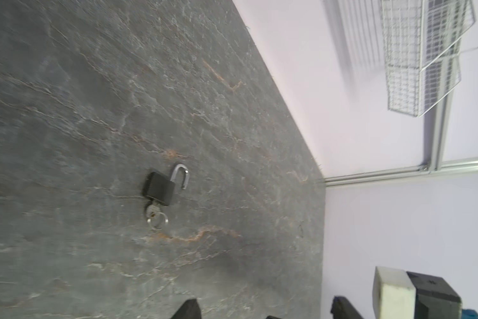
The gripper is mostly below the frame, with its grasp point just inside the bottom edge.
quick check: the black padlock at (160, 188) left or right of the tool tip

left

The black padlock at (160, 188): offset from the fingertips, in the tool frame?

left 11.7 cm, down 2.5 cm and forward 16.7 cm

